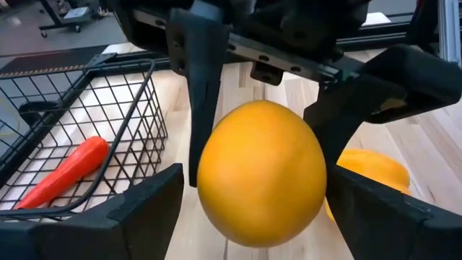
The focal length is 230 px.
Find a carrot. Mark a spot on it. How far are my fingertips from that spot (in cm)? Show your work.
Where the fingertips would meet: at (254, 173), depth ≈ 11.0 cm
Carrot: at (84, 161), depth ≈ 33.4 cm
Forward = object depth - fingertip depth = 33.4 - 11.0 = 22.4 cm
Right of the fingertips ≈ -22.5 cm
Down from the fingertips ≈ 2.3 cm
Straight-line distance = √(forward² + right² + down²) = √(22.4² + (-22.5)² + 2.3²) = 31.8 cm
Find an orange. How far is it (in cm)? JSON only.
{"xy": [262, 180], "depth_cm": 8.3}
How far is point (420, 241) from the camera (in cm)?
5.7
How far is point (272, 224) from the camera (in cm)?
8.4
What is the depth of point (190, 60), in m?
0.11
